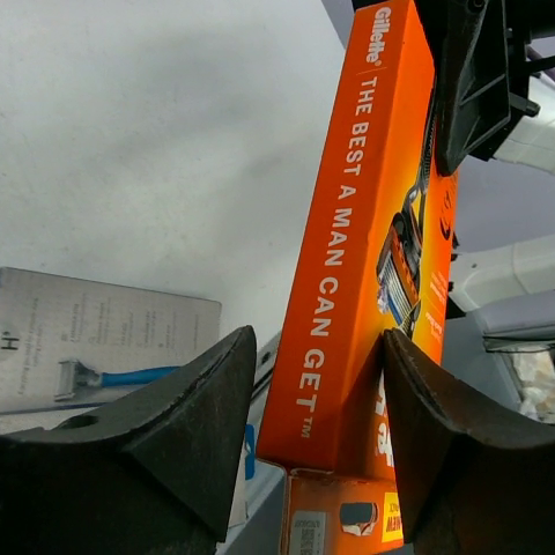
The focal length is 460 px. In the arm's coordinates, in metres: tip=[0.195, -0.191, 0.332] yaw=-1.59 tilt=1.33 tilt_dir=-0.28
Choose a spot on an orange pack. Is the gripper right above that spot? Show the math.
Orange pack: pixel (375, 257)
Spot straight below the gripper: (54, 387)
Gap right in the picture ≈ -0.004 m
Gap up in the picture ≈ 0.019 m
Picture right, in the arm's axes = (cos(yaw), sin(yaw)) = (cos(-1.59), sin(-1.59)) = (-0.019, -1.000)
Picture up, in the arm's axes = (-sin(yaw), cos(yaw)) = (1.000, -0.019)
Move = gap right × picture right + gap up × picture up = -0.004 × (-0.019, -1.000) + 0.019 × (1.000, -0.019) = (0.019, 0.004) m
New position = tip + move = (0.195, -0.191) + (0.019, 0.004) = (0.214, -0.187) m
Distance to move = √(0.019² + 0.004²) = 0.019 m
Lined up (within 0.02 m)? 0.019 < 0.02, so yes
